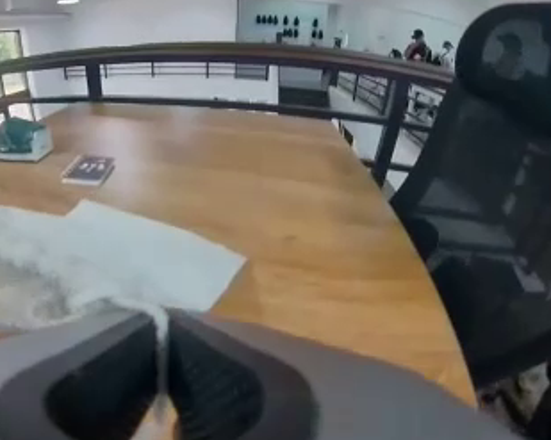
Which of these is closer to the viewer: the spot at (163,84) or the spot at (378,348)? The spot at (378,348).
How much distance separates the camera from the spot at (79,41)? 4.52 m.
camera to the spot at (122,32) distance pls 4.66 m.
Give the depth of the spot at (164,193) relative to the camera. 0.42 m.
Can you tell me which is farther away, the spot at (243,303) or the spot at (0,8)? The spot at (0,8).
